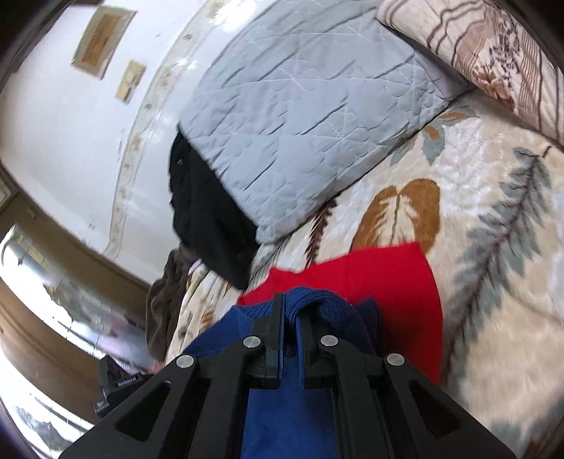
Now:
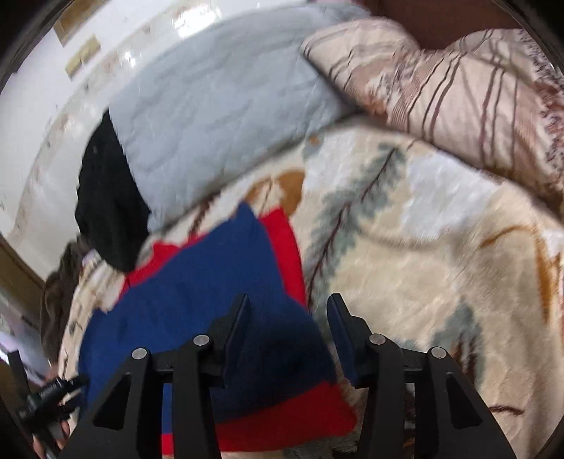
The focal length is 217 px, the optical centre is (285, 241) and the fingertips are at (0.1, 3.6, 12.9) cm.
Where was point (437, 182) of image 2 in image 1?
out of view
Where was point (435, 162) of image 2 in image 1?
out of view
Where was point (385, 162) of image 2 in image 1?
[527, 181]
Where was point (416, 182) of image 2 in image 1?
[562, 219]
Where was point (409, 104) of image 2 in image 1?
[536, 92]
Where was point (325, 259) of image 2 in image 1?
[469, 318]
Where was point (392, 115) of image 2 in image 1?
[519, 105]
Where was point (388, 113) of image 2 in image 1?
[514, 101]
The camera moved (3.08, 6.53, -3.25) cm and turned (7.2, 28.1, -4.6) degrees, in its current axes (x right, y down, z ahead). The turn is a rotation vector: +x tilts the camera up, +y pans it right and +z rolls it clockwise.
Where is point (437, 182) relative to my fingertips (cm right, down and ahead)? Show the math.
Match in image 1: out of view, so can't triangulate
Depth ≈ 14.2 cm
Right of the camera ≈ 12.5 cm
Down from the camera ≈ -4.9 cm
From the fingertips = (right, down, depth) - fingertips = (12.5, -4.9, 14.2) - (0.1, 3.6, 12.9) = (12.4, -8.5, 1.3) cm
Between the fingers? no
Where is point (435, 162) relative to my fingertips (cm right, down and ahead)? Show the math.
Match in image 1: out of view, so can't triangulate
Depth ≈ 15.9 cm
Right of the camera ≈ 14.1 cm
Down from the camera ≈ -7.4 cm
From the fingertips = (right, down, depth) - fingertips = (14.1, -7.4, 15.9) - (0.1, 3.6, 12.9) = (14.0, -11.0, 3.0) cm
Between the fingers? no
